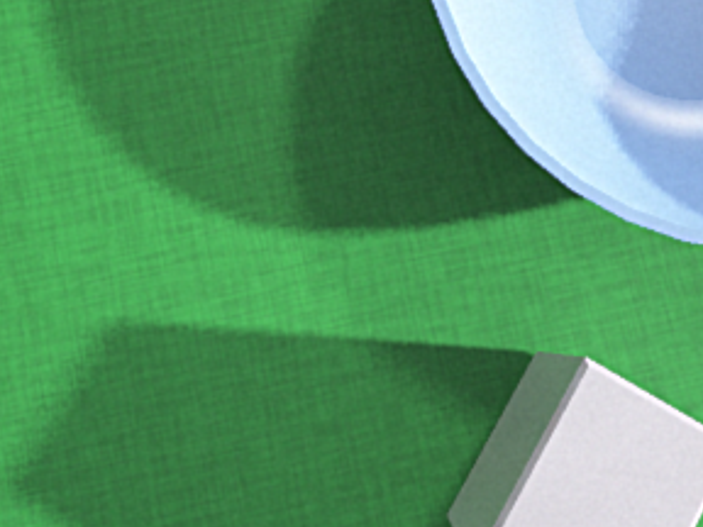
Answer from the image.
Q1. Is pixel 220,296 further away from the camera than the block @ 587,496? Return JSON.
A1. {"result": true}

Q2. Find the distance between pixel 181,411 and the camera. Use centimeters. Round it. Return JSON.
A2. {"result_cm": 22}

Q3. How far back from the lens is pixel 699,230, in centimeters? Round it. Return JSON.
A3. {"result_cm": 18}

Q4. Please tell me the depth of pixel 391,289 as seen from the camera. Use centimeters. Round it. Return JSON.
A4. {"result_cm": 23}

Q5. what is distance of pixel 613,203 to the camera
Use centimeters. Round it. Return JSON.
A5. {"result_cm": 18}

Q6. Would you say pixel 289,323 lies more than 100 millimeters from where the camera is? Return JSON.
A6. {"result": true}

